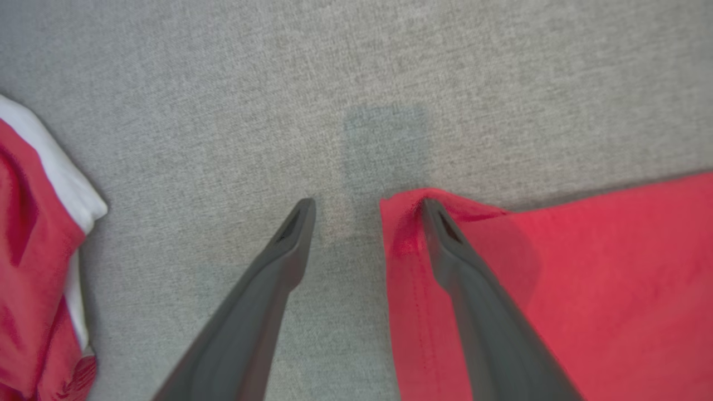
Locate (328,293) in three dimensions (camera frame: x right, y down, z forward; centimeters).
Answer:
(-1.2, 4.5, 12.1)

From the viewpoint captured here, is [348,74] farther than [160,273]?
No

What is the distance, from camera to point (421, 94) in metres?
0.104

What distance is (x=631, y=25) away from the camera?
91 millimetres

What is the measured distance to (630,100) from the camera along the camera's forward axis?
0.309ft

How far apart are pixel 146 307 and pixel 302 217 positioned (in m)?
0.114

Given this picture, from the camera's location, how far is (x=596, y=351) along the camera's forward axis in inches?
4.06

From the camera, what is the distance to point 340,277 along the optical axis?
0.119 meters

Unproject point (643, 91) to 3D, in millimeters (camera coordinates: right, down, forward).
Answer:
(103, -36, 93)

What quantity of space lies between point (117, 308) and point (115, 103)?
108mm

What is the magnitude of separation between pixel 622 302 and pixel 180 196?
0.190 m

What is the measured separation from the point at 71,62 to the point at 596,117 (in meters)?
0.235

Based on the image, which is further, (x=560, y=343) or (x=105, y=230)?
(x=105, y=230)

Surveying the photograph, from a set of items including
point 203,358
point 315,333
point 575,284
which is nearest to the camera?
point 203,358

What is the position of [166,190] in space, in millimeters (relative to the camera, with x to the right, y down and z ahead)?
(-89, 0, 126)

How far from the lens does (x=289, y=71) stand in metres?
0.110

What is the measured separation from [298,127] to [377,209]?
0.154 ft

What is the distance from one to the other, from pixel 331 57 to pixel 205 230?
0.312ft

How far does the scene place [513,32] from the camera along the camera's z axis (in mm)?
97

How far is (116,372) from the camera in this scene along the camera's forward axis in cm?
15.1

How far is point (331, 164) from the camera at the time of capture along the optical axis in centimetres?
11.2

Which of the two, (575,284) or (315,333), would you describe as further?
(315,333)

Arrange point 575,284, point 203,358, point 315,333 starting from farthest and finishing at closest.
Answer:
1. point 315,333
2. point 575,284
3. point 203,358
